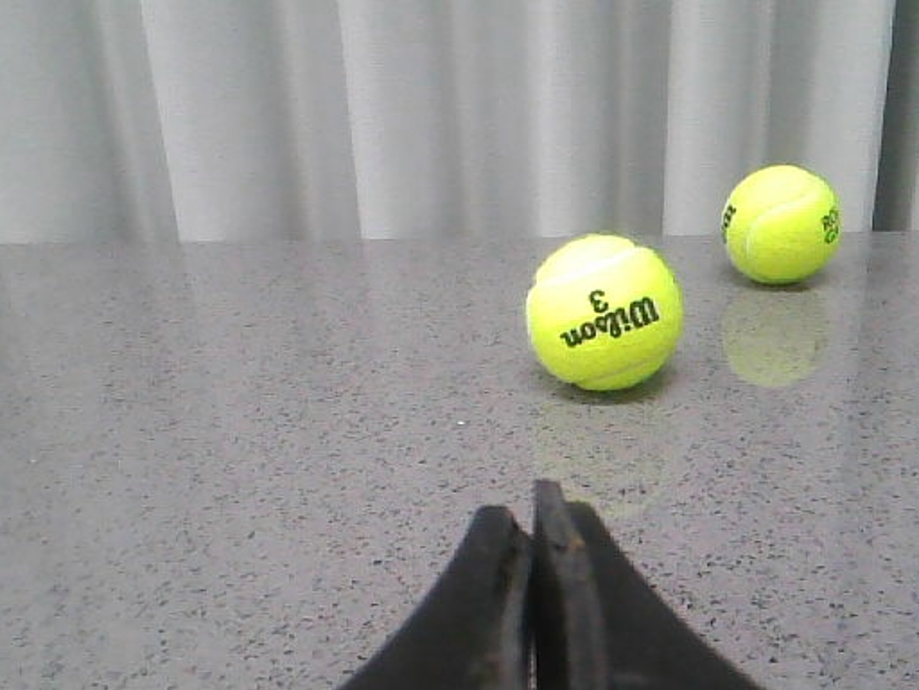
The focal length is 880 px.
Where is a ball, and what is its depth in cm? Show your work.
Location: (605, 304)
Opposite edges: (526, 311), (681, 311)
Apparent span = 681 - 526 = 155 px
True span ~ 6.8 cm
Depth = focal length * true span / apparent span = 880 * 6.8 / 155 = 38.6 cm
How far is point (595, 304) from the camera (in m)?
0.38
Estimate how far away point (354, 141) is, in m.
0.67
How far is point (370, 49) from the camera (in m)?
0.64
